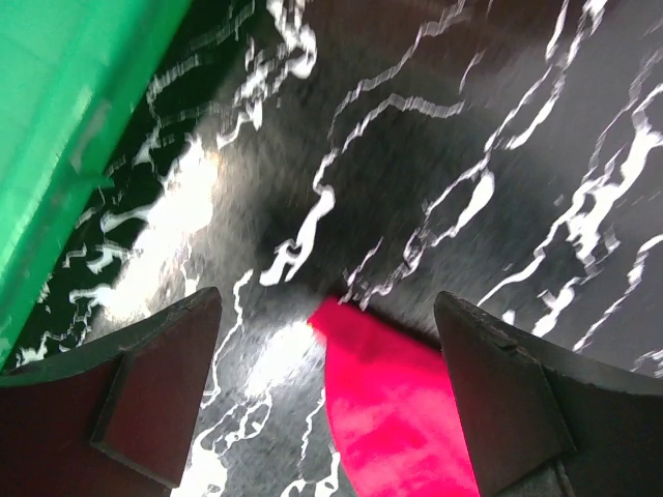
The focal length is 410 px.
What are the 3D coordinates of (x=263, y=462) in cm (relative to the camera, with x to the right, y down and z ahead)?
(-3.6, 10.9, 20.8)

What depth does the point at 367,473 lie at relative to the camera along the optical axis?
0.194 m

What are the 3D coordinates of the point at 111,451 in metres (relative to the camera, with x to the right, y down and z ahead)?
(-0.044, 0.040, 0.079)

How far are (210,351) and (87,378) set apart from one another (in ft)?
0.237

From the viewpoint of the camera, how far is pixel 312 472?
211mm

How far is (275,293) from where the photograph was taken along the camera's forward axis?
0.620ft

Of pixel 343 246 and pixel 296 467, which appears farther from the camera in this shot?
pixel 296 467

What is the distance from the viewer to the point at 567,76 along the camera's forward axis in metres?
0.177

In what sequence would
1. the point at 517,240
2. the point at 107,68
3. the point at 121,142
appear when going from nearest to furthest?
the point at 107,68, the point at 121,142, the point at 517,240

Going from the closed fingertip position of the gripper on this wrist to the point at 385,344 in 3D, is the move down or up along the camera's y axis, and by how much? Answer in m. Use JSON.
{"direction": "down", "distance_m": 0.023}

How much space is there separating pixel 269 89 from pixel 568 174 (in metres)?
0.141

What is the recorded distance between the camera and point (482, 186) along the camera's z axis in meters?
0.185

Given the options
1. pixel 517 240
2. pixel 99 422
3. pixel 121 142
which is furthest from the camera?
pixel 517 240

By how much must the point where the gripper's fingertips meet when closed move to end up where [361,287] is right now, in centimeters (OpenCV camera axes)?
(1.5, -0.3, 4.2)

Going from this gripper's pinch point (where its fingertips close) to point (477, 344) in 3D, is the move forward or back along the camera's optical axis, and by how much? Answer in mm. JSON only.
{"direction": "back", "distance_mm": 38}

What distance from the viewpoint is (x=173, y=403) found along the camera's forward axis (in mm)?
109

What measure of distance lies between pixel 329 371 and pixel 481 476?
9.0 cm

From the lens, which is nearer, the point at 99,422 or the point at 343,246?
the point at 99,422

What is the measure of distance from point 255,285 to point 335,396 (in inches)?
2.50

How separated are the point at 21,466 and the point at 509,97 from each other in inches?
7.80

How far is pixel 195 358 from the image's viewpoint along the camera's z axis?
0.125 m

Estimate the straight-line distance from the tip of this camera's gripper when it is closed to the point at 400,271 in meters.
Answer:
0.054

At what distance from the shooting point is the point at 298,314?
0.192 meters

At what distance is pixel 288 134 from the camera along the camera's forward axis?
0.571 ft

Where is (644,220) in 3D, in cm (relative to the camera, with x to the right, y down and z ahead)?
(15.1, -1.6, 19.4)

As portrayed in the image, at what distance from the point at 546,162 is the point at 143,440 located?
7.45 inches

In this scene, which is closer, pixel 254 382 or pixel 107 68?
pixel 107 68
